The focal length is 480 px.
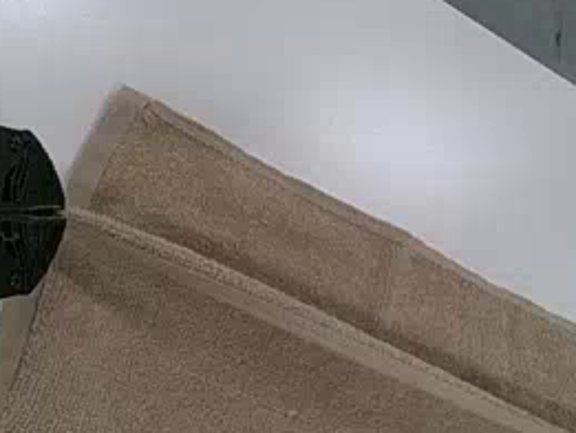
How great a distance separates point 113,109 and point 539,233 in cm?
33.4

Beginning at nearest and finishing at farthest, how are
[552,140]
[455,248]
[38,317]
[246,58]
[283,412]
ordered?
[38,317] < [283,412] < [246,58] < [455,248] < [552,140]

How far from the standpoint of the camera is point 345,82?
339mm

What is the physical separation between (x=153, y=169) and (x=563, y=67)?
84.20 inches

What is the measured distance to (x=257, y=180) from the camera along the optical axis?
0.288 meters

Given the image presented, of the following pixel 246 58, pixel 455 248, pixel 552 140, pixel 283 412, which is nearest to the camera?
pixel 283 412

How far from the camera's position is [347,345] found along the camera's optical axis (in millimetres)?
278

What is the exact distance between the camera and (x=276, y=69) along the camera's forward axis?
31.4 centimetres

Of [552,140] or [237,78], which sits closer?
[237,78]

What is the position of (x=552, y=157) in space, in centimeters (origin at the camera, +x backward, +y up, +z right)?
(-43.0, 4.9, 21.8)

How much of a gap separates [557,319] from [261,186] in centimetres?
25.7

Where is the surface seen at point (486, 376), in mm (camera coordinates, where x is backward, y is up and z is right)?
(-335, -106, 129)

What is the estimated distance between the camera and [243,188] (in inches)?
11.10

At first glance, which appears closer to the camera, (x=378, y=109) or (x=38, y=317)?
(x=38, y=317)

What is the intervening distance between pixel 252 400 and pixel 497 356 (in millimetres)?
191

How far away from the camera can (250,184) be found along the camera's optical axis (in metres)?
0.285

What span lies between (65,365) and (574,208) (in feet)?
1.350

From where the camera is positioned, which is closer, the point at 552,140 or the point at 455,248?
the point at 455,248

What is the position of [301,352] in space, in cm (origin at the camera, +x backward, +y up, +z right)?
(-26.4, -7.4, 0.6)

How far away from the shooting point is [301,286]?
0.913 feet

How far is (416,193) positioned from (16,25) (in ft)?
0.895

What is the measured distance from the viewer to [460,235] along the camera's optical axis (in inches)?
14.22

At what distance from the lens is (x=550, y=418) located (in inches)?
14.12
